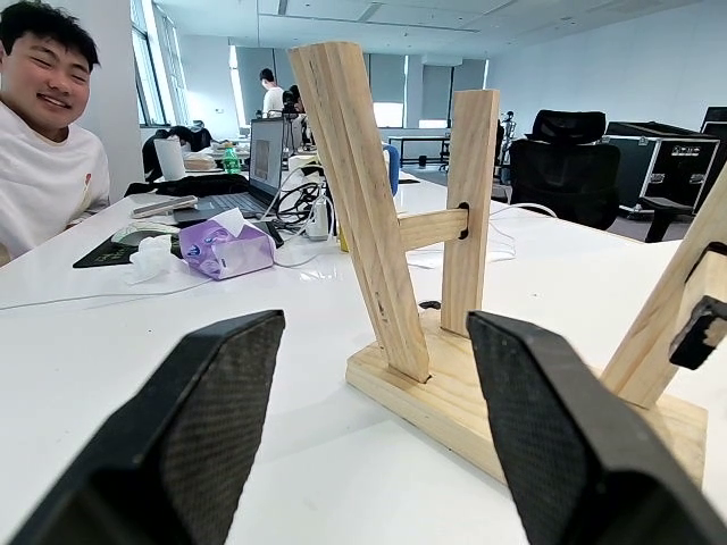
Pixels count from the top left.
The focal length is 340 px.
Q: Let me know the depth of the purple pack near (223, 251). Use centimeters.
A: 52.5 cm.
Q: Estimate depth: pixel (75, 342). Use centimeters.
A: 36.8 cm.
Q: Calculate the distance from the purple pack near (223, 251) to pixel (281, 143). Use centimeters.
A: 50.1 cm.
Q: which of pixel (375, 162) and pixel (8, 313) does the camera see from farther away
A: Pixel (8, 313).
Q: In three-dimensional space, how far apart are pixel (276, 257) and pixel (51, 467)? Use centimeters.
A: 44.3 cm.
Q: distance camera pixel (471, 504)
Use centimeters.
A: 19.9 cm.
Q: What's the camera depth reading for pixel (276, 257)? Use centimeters.
A: 62.7 cm.
